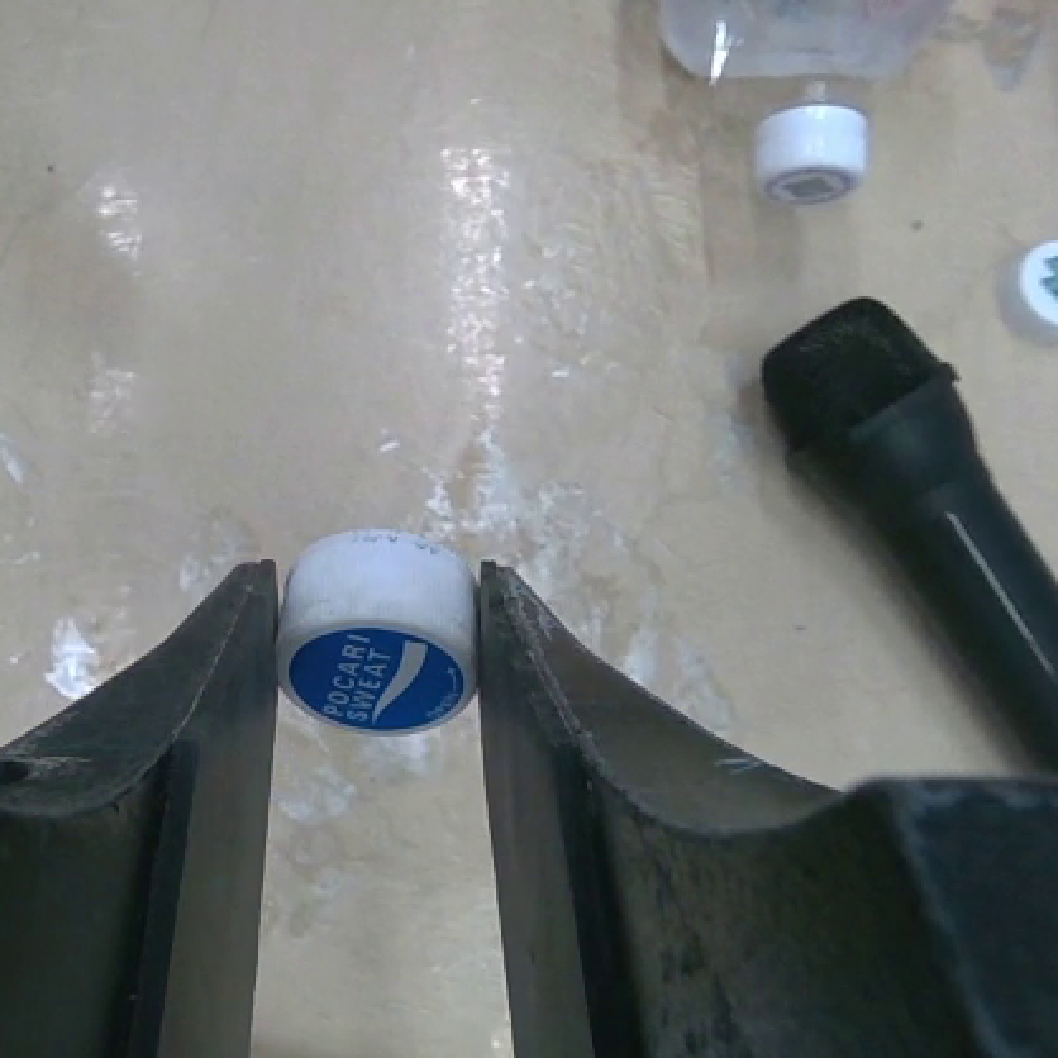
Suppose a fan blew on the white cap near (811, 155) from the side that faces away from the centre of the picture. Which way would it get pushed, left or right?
Left.
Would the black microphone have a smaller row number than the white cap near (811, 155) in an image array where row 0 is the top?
No.
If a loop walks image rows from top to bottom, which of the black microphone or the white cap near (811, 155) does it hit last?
The black microphone.
